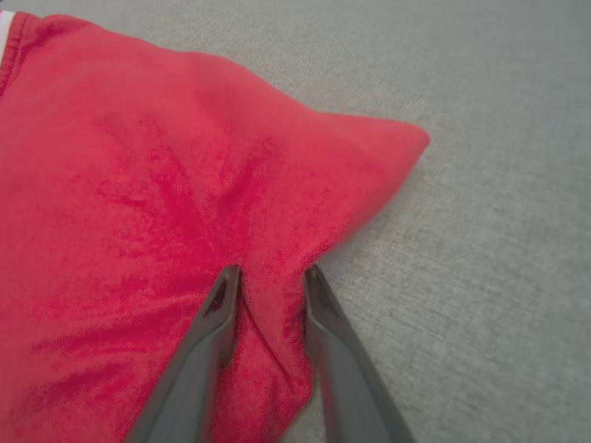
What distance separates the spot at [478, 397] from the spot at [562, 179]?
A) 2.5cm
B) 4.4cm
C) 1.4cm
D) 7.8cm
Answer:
D) 7.8cm
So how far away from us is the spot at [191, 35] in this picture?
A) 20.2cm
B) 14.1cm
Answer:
A) 20.2cm
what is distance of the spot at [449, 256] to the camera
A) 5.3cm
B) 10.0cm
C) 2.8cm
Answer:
B) 10.0cm
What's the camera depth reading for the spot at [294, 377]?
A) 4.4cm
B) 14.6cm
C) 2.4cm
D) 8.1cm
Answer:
D) 8.1cm
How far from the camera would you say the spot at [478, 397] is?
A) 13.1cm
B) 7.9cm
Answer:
B) 7.9cm
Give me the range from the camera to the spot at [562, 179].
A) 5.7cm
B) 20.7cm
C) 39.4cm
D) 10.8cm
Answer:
D) 10.8cm
